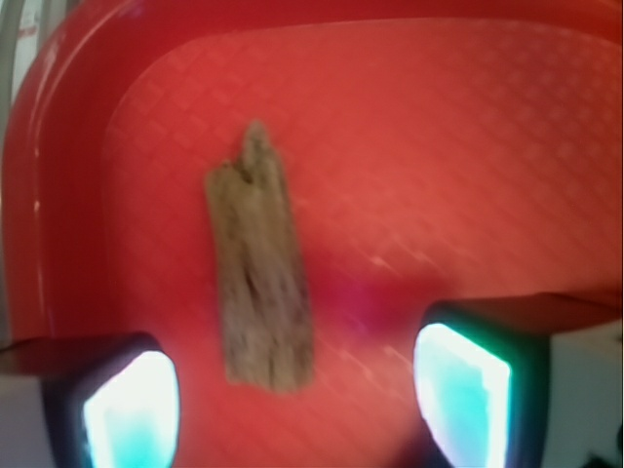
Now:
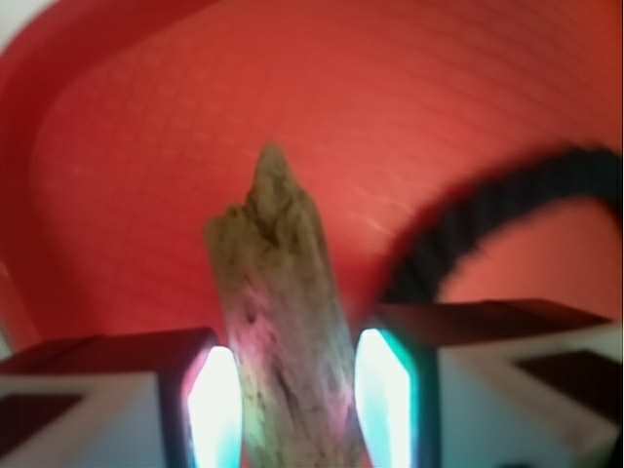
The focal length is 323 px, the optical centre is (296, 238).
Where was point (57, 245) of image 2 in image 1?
[103, 215]
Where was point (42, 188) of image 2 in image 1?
[112, 144]
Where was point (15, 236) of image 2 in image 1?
[59, 187]
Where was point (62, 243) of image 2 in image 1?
[110, 215]
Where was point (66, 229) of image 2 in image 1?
[122, 201]
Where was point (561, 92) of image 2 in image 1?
out of view
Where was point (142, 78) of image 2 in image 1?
[277, 69]
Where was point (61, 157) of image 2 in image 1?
[150, 118]
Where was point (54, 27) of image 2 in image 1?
out of view
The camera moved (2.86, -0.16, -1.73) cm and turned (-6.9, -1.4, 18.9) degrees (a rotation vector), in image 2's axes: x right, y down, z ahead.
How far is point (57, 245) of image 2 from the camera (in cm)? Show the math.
In image 1: (103, 215)
Lens distortion: too large to triangulate
Depth by eye ≈ 10.0 cm
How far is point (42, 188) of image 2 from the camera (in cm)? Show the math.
In image 1: (112, 144)
Lens distortion: too large to triangulate
Depth by eye ≈ 9.9 cm
